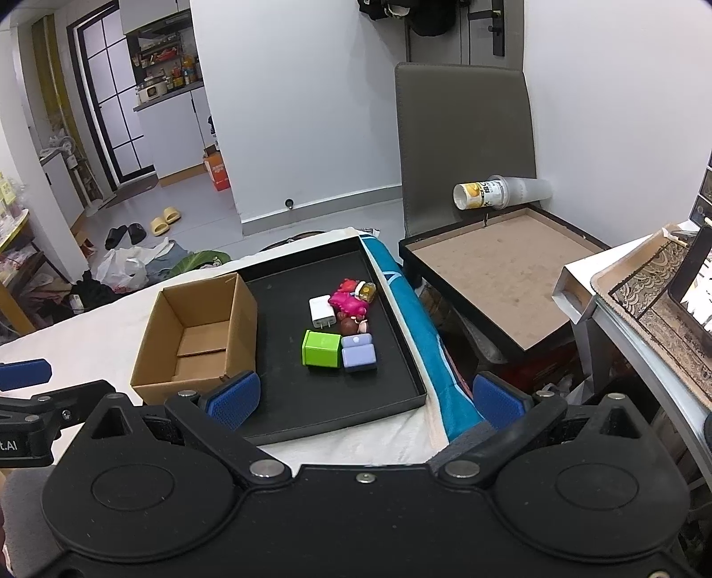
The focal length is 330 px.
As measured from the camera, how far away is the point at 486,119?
2.362ft

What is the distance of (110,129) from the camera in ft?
7.445

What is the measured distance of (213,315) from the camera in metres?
0.547

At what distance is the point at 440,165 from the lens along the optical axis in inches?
29.49

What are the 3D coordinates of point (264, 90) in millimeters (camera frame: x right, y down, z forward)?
(-461, -919, 1238)

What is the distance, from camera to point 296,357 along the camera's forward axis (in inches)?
19.86

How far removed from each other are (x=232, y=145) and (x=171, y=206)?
1.045 metres

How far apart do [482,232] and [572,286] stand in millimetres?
521

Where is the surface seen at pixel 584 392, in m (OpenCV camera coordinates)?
(0.449, 0.204, 0.556)

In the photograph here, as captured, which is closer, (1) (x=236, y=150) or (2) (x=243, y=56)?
(2) (x=243, y=56)

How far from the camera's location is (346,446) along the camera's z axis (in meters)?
0.392

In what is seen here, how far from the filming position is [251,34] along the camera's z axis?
3.385 feet

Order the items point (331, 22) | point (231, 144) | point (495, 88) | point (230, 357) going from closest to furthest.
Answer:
point (230, 357)
point (495, 88)
point (331, 22)
point (231, 144)

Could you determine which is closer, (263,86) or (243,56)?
(243,56)

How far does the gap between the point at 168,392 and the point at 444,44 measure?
1380 mm

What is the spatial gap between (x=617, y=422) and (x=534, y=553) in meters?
0.056

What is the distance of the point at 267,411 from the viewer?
0.437 meters

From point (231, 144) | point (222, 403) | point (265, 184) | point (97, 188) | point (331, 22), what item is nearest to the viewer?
point (222, 403)

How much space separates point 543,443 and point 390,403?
0.343 m

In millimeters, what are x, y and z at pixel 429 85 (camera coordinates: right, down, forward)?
(144, -485, 653)

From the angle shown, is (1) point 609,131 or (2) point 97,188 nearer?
(1) point 609,131

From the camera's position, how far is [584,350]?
13.74 inches

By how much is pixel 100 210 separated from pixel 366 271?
3.171 meters
